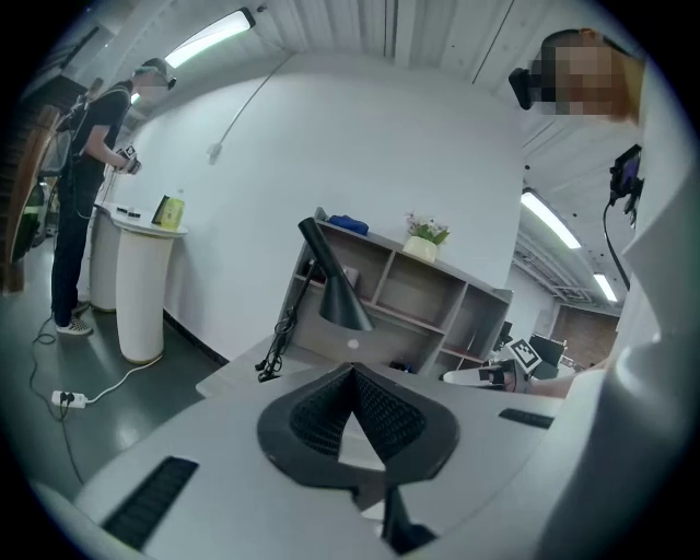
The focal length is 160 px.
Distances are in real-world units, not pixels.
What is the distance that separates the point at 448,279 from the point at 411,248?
216 millimetres

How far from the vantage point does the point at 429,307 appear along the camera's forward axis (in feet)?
2.24

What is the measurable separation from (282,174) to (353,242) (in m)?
0.55

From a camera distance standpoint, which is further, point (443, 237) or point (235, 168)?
point (235, 168)

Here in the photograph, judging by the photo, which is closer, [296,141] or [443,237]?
[443,237]

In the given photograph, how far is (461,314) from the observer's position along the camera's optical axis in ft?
2.21

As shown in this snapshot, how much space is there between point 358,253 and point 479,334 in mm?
690

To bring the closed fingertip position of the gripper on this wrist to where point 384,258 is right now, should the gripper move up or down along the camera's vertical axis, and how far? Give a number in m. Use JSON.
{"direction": "up", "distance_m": 0.150}

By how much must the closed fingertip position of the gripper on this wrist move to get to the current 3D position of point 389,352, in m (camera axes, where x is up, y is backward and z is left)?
(-0.278, -0.608, -0.170)

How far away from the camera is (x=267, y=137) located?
29.13 inches

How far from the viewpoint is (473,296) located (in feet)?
2.16

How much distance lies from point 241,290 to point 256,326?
0.21 metres

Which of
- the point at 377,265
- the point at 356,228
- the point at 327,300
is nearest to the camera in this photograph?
the point at 327,300

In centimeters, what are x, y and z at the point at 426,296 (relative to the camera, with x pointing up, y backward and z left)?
(-6.9, -68.2, -32.5)

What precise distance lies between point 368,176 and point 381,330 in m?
0.73

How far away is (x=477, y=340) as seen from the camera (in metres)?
0.65

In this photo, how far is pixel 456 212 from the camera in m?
0.68

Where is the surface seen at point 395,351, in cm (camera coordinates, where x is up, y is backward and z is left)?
(-32.6, -71.5, -20.3)

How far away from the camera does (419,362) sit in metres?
0.65

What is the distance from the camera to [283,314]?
24.11 inches

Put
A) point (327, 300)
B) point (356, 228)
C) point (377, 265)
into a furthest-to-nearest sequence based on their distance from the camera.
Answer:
point (377, 265), point (356, 228), point (327, 300)

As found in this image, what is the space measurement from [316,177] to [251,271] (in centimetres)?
58.6

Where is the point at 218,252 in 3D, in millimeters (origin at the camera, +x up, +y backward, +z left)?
(168, -793, 765)

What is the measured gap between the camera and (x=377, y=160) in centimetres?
70.6

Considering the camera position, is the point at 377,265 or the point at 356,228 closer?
the point at 356,228

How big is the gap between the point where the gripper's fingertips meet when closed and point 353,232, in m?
0.51

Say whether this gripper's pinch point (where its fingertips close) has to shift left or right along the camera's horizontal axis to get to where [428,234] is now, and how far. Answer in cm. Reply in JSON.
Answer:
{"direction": "right", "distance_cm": 27.5}
